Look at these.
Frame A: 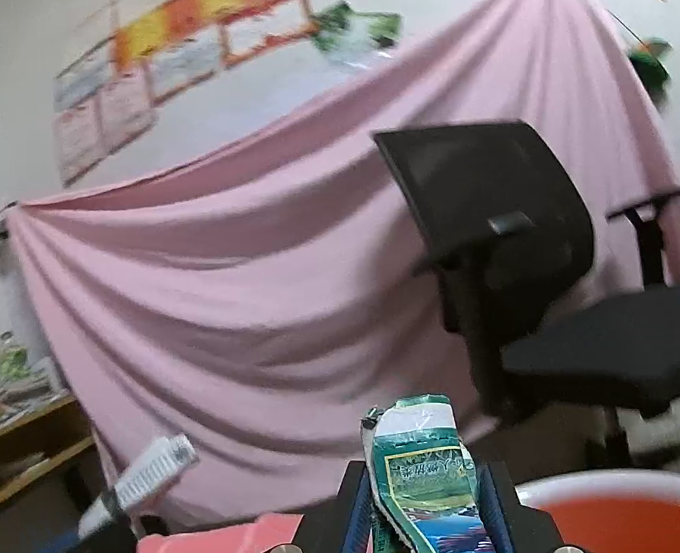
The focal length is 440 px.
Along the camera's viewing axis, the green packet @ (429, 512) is 0.092 m out.
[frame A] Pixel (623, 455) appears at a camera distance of 0.673 m.
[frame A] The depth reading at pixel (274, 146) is 1.088 m.
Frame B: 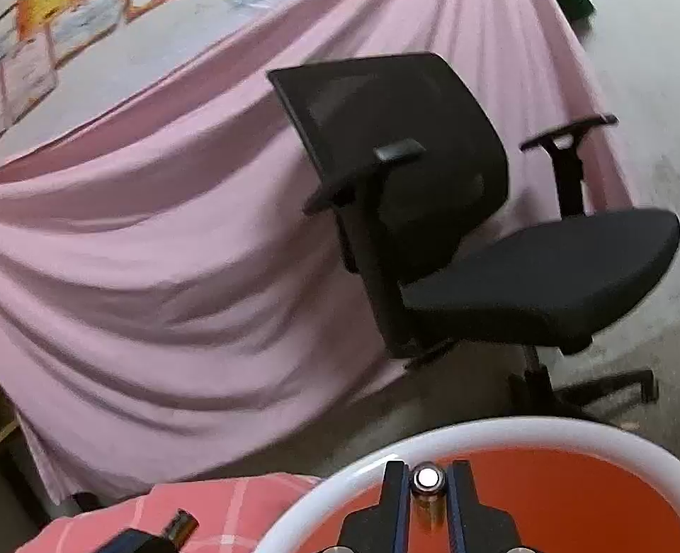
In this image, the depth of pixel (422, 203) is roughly 0.853 m.
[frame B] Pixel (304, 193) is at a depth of 0.984 m.
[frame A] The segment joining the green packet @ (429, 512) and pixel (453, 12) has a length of 1.318 m.
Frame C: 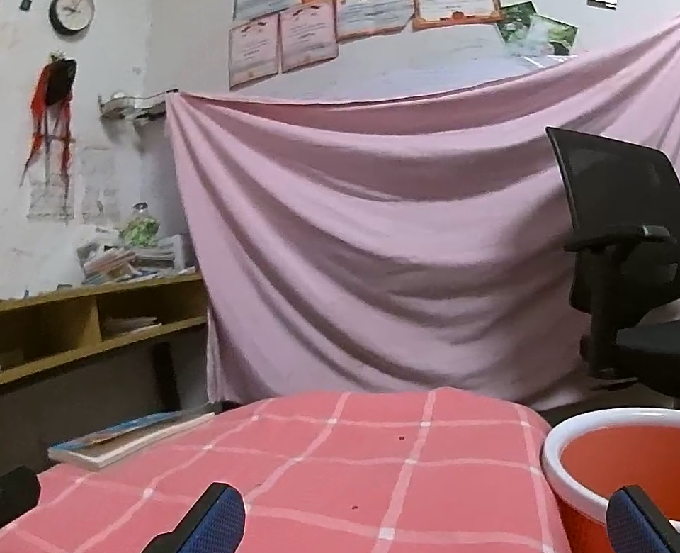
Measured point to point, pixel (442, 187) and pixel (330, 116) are 0.405 m apart.
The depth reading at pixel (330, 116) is 1.265 m.
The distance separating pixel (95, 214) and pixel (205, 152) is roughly 0.439 m.
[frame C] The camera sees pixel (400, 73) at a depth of 1.257 m.
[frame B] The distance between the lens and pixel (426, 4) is 0.955 m.
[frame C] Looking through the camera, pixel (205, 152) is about 1.361 m away.
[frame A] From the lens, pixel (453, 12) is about 1.072 m away.
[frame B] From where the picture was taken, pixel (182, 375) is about 1.001 m away.
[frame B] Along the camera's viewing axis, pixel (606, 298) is 0.436 m out.
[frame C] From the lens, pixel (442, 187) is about 1.185 m away.
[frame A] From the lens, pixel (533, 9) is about 1.004 m away.
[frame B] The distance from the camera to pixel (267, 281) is 1.007 m.
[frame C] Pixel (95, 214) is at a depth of 1.351 m.
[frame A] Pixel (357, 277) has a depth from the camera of 1.034 m.
